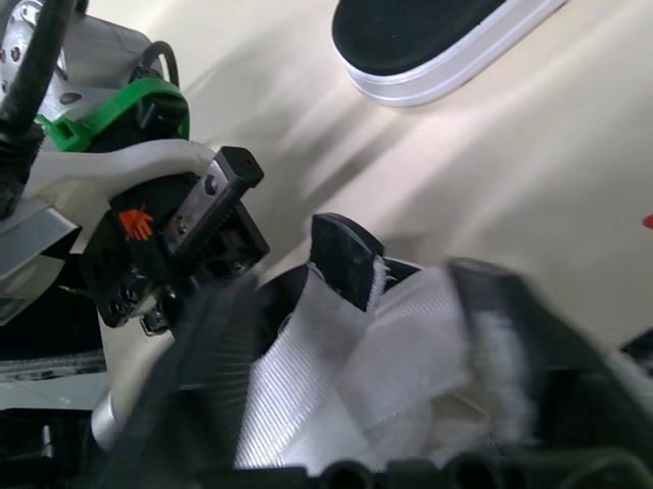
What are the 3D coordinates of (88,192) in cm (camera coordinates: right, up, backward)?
(-8.0, 1.8, -13.0)

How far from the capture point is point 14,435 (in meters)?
0.502

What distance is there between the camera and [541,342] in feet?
0.230

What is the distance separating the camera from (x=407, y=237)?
0.163 meters

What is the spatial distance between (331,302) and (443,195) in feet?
0.232

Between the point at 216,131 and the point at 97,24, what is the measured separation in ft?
0.310

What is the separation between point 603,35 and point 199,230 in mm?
166

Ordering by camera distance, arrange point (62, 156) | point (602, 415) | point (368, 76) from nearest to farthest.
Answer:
point (602, 415) < point (62, 156) < point (368, 76)

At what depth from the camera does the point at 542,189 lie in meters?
0.143

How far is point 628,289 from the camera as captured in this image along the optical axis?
0.122 m

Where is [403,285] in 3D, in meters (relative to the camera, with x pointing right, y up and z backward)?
(0.025, -0.013, -0.132)

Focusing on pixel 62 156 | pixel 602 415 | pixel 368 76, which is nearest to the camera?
pixel 602 415

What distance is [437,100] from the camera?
0.173m

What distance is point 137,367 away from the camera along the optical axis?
0.224 meters

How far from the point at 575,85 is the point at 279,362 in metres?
0.147

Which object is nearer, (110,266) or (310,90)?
(110,266)

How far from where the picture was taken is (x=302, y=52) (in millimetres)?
225

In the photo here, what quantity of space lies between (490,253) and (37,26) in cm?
14.7

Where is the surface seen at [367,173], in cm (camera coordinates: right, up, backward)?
(1.8, 3.3, -18.2)

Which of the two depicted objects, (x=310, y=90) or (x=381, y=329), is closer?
(x=381, y=329)

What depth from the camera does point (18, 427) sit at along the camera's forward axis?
51.0 centimetres

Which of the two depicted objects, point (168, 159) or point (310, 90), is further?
point (310, 90)

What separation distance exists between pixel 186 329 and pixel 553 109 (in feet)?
0.491
